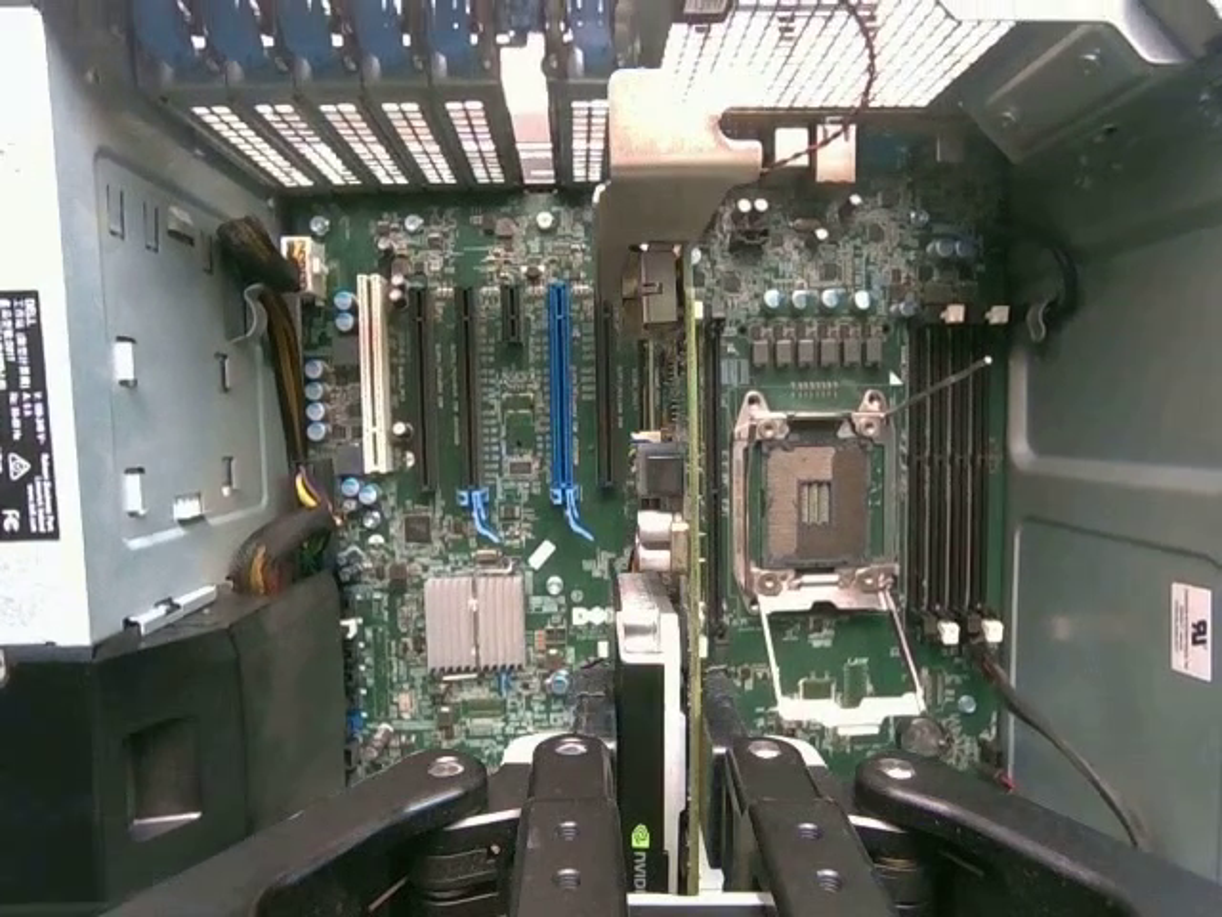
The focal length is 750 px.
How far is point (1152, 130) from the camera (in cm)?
24.7
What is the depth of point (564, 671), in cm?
35.0
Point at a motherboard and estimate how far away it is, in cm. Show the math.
Position in the image: (503, 428)
Edge pixels: (336, 475), (1001, 447)
Size in the image = sqrt((1001 - 336)^2 + (475 - 447)^2) = 666 px
Real size ≈ 30.8 cm
Distance from the camera = focal length * real size / size in the image = 750 * 30.8 / 666 = 34.7 cm
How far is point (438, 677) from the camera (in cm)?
34.7
